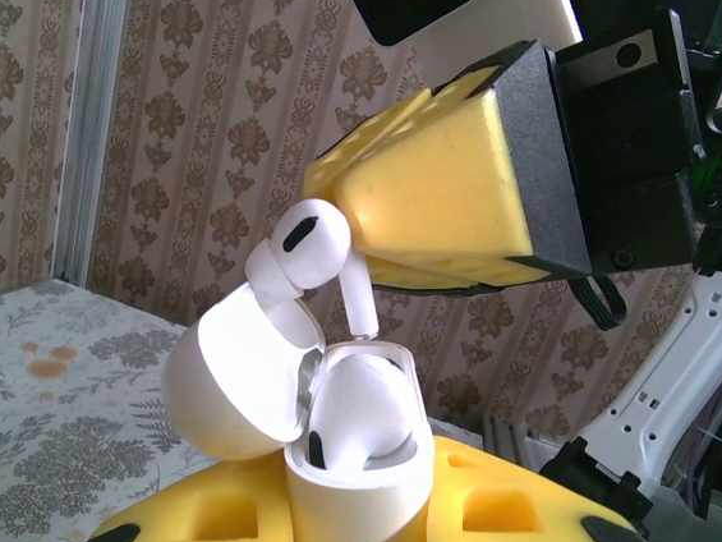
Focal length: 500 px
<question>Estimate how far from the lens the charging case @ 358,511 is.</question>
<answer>About 2.4 inches.</answer>
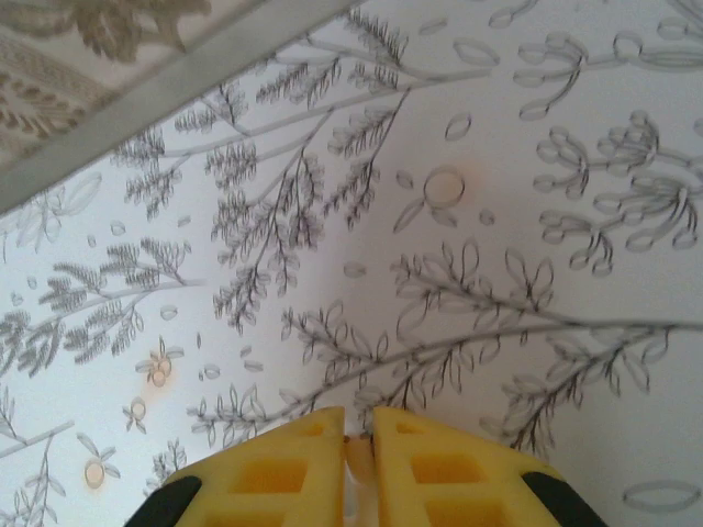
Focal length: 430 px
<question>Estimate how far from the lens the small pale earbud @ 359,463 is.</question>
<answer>About 3.8 inches.</answer>
